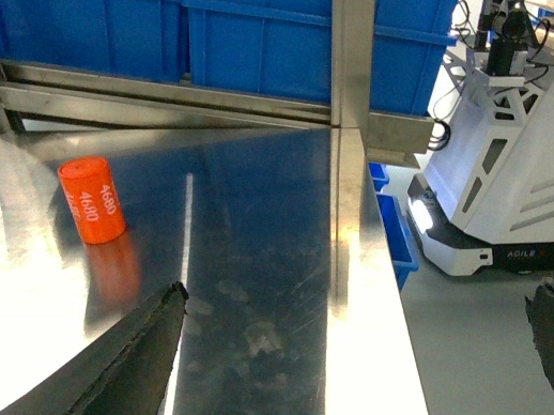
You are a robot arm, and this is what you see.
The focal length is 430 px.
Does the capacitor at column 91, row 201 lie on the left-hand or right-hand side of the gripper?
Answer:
left
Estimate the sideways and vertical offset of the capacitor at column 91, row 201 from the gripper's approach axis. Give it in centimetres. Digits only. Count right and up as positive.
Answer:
-24.2, -14.9
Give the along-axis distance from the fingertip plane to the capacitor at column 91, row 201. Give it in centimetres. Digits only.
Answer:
29.5
